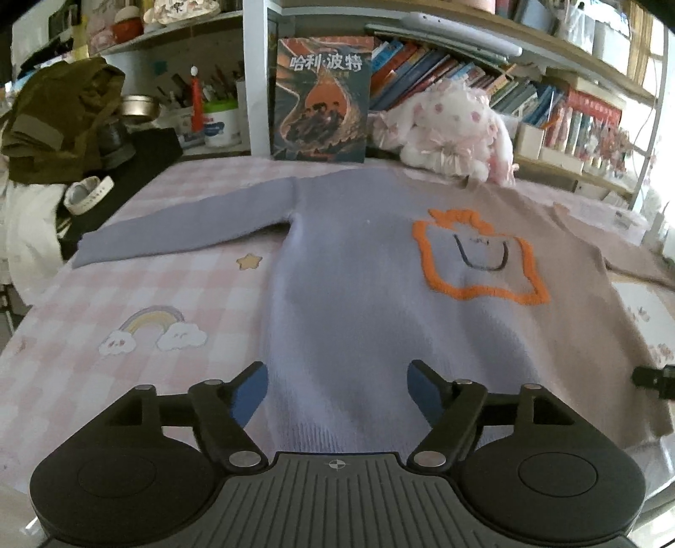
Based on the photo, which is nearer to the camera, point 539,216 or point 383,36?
point 539,216

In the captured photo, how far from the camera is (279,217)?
0.338 metres

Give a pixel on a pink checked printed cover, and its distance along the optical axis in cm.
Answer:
(139, 303), 24.9 cm

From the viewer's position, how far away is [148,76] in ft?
2.006

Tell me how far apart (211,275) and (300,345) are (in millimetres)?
124

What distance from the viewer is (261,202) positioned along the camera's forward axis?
384 mm

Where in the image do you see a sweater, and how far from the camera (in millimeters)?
[350,295], 253 millimeters

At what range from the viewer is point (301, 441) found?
0.160m

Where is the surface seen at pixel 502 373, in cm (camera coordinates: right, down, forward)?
(11.6, 5.8, 19.6)

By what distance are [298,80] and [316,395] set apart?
49.3cm

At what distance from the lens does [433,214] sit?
14.50 inches

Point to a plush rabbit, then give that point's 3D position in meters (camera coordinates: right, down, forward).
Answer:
(455, 130), at (0.189, -0.256, 0.435)

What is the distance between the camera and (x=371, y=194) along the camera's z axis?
0.378 metres

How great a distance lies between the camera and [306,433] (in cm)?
16.5

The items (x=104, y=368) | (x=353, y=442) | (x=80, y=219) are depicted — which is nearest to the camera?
(x=353, y=442)

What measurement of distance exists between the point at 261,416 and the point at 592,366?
26.3cm

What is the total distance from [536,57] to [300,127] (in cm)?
61.3

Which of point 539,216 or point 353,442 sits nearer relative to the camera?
point 353,442

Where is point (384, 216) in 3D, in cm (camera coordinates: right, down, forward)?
(5.0, -8.1, 33.3)

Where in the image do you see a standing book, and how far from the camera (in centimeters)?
(322, 101), 45.5 centimeters

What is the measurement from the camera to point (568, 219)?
417 mm
